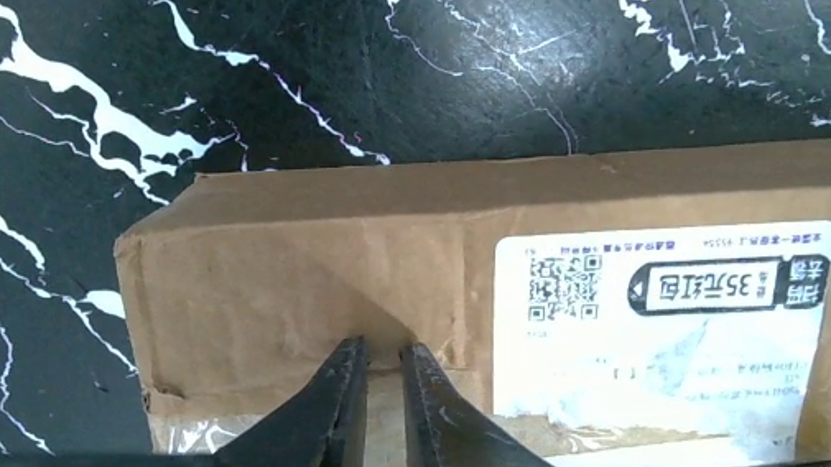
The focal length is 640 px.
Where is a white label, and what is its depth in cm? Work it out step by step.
Pixel: (682, 329)
Opposite edges: (494, 341), (817, 341)
Size in pixels = 817 − 494 = 323 px
Physical size ≈ 7.5 cm
Depth = focal length × physical size / size in pixels = 640 × 7.5 / 323 = 14.9 cm
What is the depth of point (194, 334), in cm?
14.4
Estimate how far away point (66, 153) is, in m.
0.199
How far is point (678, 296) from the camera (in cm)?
14.4
